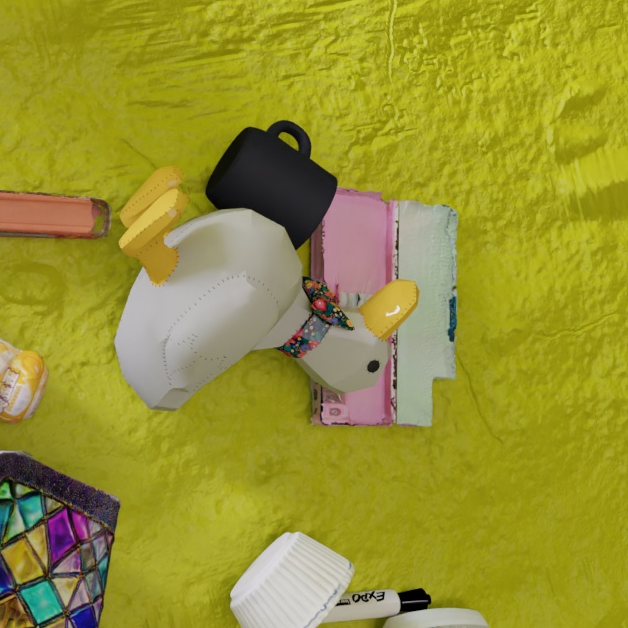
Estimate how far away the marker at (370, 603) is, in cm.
87.9
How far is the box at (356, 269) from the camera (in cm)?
90.1
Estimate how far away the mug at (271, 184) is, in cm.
84.7
